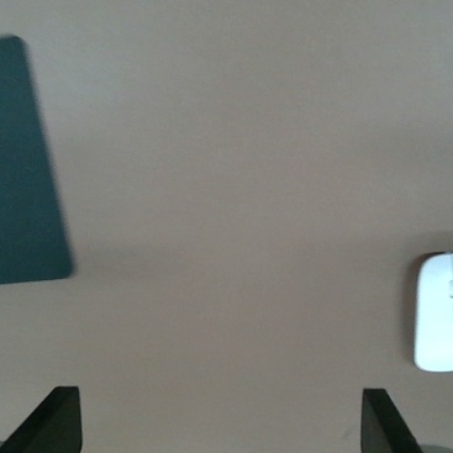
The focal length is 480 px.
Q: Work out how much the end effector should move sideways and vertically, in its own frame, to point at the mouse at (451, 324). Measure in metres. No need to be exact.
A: Right 0.18 m / down 0.04 m
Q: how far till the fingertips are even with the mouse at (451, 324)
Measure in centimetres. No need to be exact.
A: 24 cm
